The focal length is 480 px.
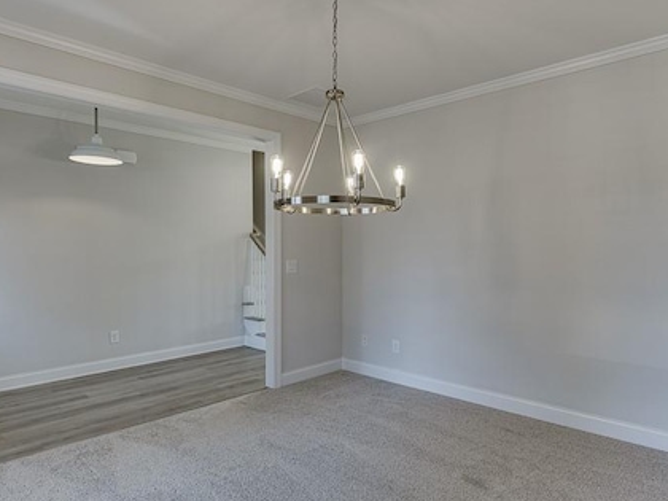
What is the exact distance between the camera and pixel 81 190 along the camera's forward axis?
500cm

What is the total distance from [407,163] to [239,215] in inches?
106

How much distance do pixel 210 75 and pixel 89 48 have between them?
867 mm

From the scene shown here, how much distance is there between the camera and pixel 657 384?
311 centimetres

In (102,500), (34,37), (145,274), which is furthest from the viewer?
(145,274)

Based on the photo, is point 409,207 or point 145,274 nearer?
point 409,207

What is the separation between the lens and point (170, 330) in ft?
18.6

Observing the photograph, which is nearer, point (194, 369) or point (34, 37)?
point (34, 37)

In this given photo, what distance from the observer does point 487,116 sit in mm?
3979

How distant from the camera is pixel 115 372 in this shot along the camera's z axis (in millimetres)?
5094

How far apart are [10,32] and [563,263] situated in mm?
3993

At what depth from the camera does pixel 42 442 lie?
331cm

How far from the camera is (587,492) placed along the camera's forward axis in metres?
2.59

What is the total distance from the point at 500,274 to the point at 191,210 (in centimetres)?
376

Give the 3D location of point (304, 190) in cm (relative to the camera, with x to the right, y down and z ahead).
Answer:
(-29, -60, 475)

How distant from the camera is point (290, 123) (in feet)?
15.2

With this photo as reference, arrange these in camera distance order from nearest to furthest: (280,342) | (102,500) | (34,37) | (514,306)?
1. (102,500)
2. (34,37)
3. (514,306)
4. (280,342)

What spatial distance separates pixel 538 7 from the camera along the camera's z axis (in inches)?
106

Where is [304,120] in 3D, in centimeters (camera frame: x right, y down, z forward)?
(-29, -129, 476)

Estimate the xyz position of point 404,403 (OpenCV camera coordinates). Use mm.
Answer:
(603, 1296, 4050)

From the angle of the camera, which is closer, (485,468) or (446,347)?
(485,468)

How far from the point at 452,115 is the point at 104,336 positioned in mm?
4191

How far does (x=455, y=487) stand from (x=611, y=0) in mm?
2827
